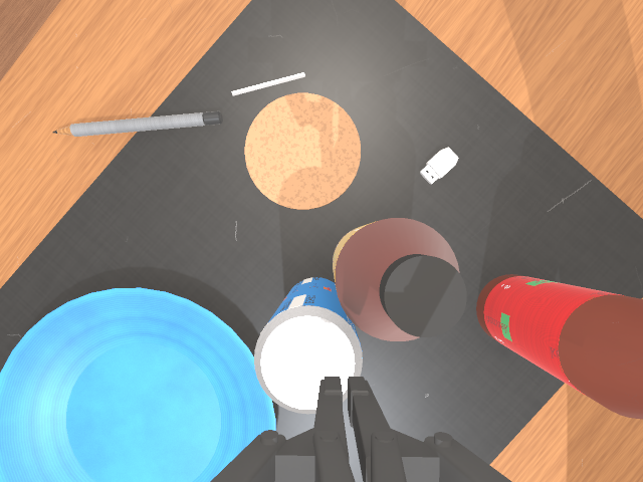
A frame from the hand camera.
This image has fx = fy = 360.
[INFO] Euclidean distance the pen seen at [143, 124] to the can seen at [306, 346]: 24 centimetres
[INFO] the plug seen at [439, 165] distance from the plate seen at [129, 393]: 32 centimetres
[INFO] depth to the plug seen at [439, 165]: 29 centimetres
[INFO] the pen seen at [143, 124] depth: 30 centimetres
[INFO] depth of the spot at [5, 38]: 110 centimetres
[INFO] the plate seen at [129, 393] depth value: 31 centimetres
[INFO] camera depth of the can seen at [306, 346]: 17 centimetres
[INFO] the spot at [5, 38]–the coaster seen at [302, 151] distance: 136 centimetres
